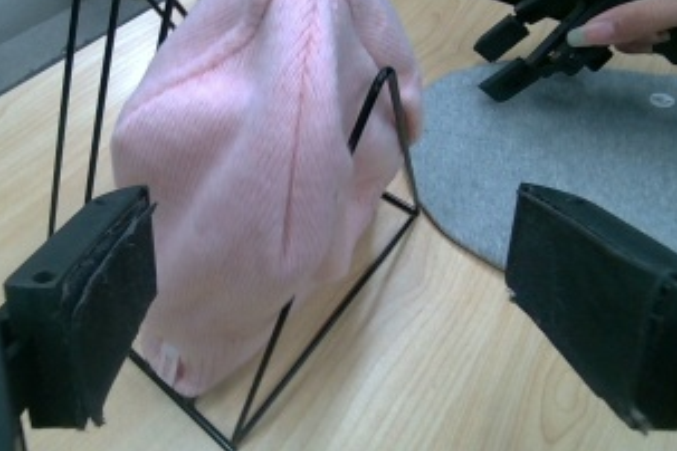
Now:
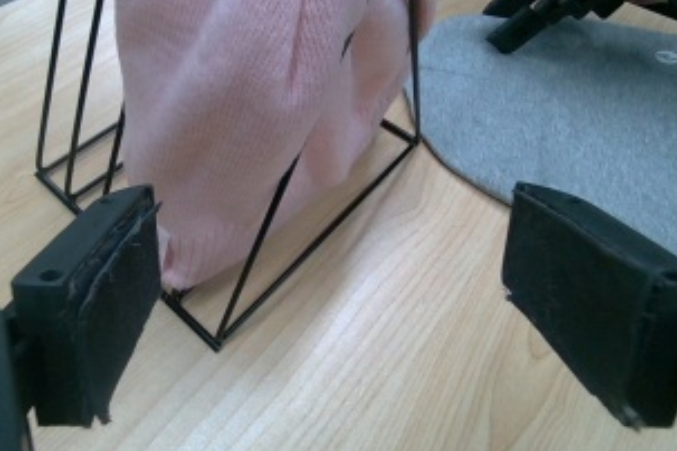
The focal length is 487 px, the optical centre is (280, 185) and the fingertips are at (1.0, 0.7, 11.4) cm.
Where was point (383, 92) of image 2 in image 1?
[378, 185]
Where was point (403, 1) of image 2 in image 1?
[390, 124]
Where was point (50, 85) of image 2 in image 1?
[57, 177]
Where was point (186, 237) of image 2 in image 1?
[196, 356]
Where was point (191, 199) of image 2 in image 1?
[198, 328]
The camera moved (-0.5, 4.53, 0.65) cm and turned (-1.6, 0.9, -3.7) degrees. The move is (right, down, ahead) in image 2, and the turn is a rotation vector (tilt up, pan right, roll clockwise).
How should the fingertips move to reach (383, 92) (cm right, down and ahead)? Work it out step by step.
In image 1: (378, 185)
Lens distortion: small
Corrected for the turn = (378, 185) rotated by (1.6, -0.9, 3.7) degrees = (370, 177)
Shift in y = 177 - 92 = 85 px
Pixels from centre = 177 - 185 = -8 px
Depth = (focal length · move down - pixels from centre · move ahead) / shift = (487 · 4.53 - (-8) · 0.65) / 85 = (2206.11 - (-5.2)) / 85 = 2211.31 / 85 = 26.0 cm
Right of the camera = (x - centre x) · depth / focal length = (383 - 280) · 26.0 / 487 = 5.5 cm
Down from the camera = (y - centre y) · depth / focal length = (92 - 185) · 26.0 / 487 = -5.0 cm
Offset = (right, down, depth) - fingertips = (5.5, -5.0, 26.0) - (1.0, 0.7, 11.4) = (4.5, -5.7, 14.6) cm
Between the fingers? no
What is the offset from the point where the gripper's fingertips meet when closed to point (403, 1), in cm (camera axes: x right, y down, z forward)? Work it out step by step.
In image 1: (390, 124)
Lens distortion: small
Corrected for the turn = (390, 124) rotated by (1.6, -0.9, 3.7) degrees = (387, 117)
Shift in y = 117 - 1 = 116 px
Pixels from centre = 117 - 185 = -68 px
Depth = (focal length · move down - pixels from centre · move ahead) / shift = (487 · 4.53 - (-68) · 0.65) / 116 = (2206.11 - (-44.2)) / 116 = 2250.31 / 116 = 19.4 cm
Right of the camera = (x - centre x) · depth / focal length = (403 - 280) · 19.4 / 487 = 4.9 cm
Down from the camera = (y - centre y) · depth / focal length = (1 - 185) · 19.4 / 487 = -7.3 cm
Offset = (right, down, depth) - fingertips = (4.9, -7.3, 19.4) - (1.0, 0.7, 11.4) = (3.9, -8.0, 8.0) cm
Between the fingers? no
